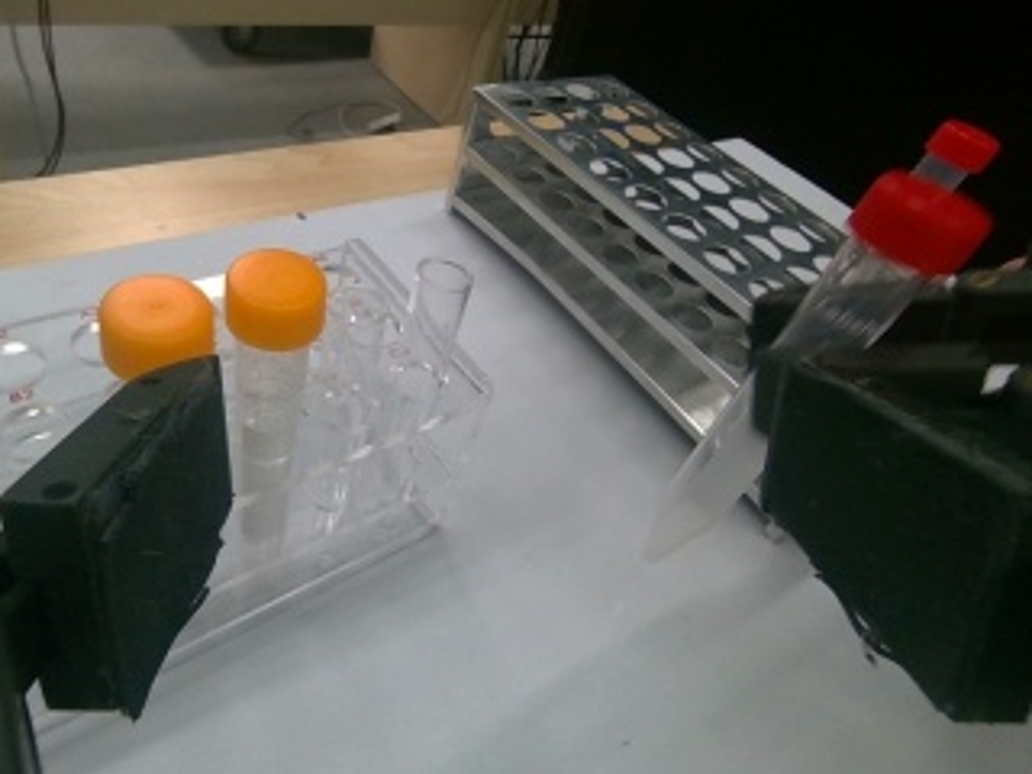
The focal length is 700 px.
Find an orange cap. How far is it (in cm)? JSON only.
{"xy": [275, 282], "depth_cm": 14.1}
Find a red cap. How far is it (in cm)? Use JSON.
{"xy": [917, 220], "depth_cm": 12.5}
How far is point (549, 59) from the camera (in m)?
1.434
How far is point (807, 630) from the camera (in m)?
0.255
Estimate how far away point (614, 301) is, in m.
0.326
